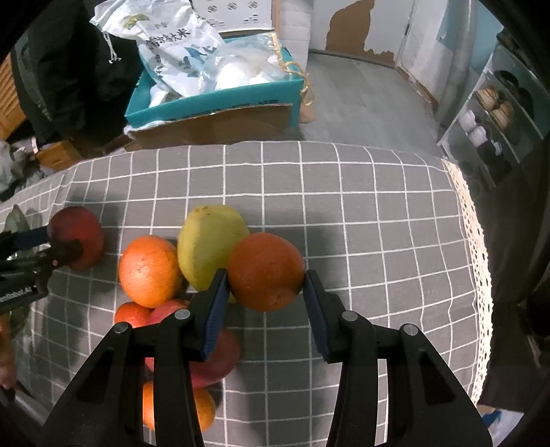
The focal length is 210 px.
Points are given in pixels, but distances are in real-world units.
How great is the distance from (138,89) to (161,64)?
7.9 cm

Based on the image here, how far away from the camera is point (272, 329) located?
0.17m

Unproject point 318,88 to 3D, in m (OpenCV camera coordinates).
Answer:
(0.263, -0.675, 0.889)

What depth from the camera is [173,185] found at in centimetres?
21.6

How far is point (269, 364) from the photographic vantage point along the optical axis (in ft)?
0.52

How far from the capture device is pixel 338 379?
0.15m

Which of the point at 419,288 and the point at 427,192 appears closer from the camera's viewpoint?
the point at 419,288

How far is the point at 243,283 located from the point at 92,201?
0.25 metres

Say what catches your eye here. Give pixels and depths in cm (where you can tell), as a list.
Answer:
- mango (209, 240): 14.1 cm
- held dark apple (80, 236)
- orange (266, 270): 10.0 cm

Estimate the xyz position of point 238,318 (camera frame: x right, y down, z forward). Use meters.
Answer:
(-0.025, 0.088, 0.178)

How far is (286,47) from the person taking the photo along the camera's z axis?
0.72 m

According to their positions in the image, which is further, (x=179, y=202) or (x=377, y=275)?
(x=179, y=202)

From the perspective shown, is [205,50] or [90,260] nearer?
[90,260]

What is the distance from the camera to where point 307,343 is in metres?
0.17

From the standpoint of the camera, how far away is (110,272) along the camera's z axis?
18.6cm

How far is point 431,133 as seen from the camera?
31.19 inches

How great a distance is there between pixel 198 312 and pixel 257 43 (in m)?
0.41

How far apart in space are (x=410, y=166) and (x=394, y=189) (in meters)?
0.04
